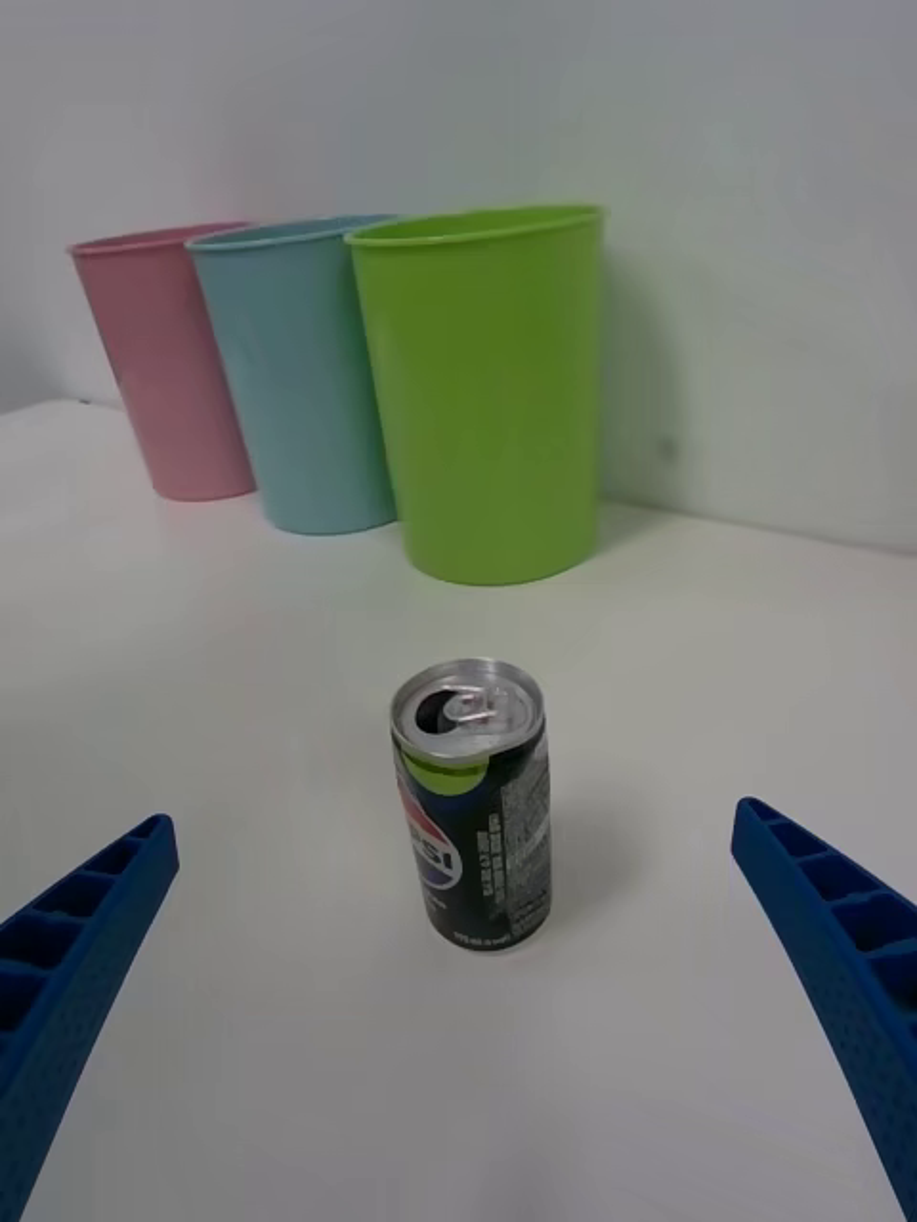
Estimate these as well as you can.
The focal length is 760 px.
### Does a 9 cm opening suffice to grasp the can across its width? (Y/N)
Y

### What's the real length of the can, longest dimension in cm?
11.3

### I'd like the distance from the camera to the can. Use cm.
24.1

